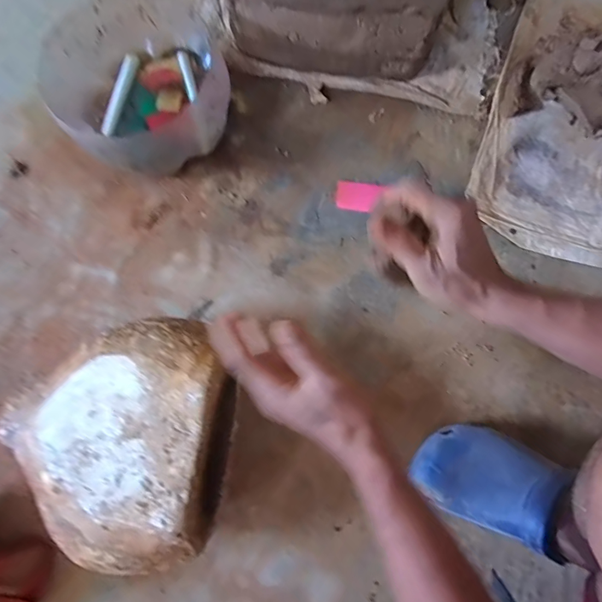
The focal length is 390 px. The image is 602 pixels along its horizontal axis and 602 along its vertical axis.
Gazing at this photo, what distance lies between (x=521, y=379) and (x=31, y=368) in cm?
67.3

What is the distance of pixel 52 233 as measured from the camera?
0.606 metres

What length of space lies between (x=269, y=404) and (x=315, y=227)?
31.9 cm

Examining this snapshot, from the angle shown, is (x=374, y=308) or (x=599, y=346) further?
(x=374, y=308)

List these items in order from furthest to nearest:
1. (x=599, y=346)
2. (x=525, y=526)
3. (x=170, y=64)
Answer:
(x=170, y=64), (x=525, y=526), (x=599, y=346)

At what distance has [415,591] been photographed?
0.288 m

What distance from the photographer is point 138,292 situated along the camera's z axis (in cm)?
58.0

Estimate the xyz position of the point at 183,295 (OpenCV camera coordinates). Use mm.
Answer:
(-169, -9, 573)

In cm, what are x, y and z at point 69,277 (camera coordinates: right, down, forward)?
(-34.0, -3.5, 59.0)

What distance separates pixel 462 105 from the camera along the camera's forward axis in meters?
0.593

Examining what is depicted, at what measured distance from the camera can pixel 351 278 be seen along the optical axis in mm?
560

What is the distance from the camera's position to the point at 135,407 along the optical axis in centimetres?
43.2

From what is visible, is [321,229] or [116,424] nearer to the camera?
[116,424]

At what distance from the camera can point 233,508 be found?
1.663ft

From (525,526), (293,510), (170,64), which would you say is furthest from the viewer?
(170,64)

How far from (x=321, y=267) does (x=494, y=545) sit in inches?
16.44

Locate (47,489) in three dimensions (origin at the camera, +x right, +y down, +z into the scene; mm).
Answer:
(-271, 201, 438)

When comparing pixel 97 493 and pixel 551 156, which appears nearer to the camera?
pixel 97 493

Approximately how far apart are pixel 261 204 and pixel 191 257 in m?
0.131

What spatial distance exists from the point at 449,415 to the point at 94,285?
0.529m

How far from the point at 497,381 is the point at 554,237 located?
0.735ft

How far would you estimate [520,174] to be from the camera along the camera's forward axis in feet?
1.864

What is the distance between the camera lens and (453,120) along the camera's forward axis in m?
0.595
